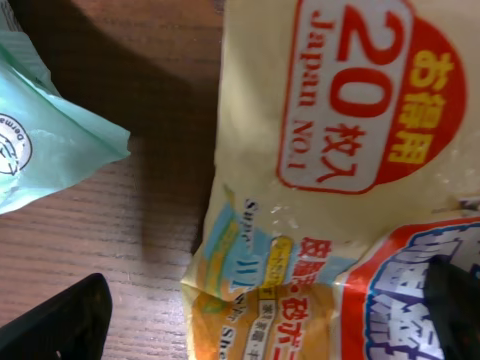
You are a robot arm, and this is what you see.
Query: I'm trying to aim at the snack bag @ [374, 204] — tell me the sideways and up/down shift. Answer in a sentence.
Result: In the plane perpendicular to the gripper's axis, the tool must move to align with the snack bag @ [374, 204] by 25 millimetres to the right and 37 millimetres up.
Query: how much up/down does the arm need to go, in the gripper frame, to face the pale green packet straight on
Answer in a sentence.
Result: In the end effector frame, the vertical misalignment between the approach axis and the pale green packet is 47 millimetres up.
Query: How far sideways must you move the gripper to be aligned with the pale green packet? Answer in a sentence.
Result: The side offset from the fingertips to the pale green packet works out to 56 millimetres to the left.
Query: What's the camera's distance to the pale green packet? Answer in a sentence.
Result: Along the camera's viewing axis, the pale green packet is 77 millimetres out.
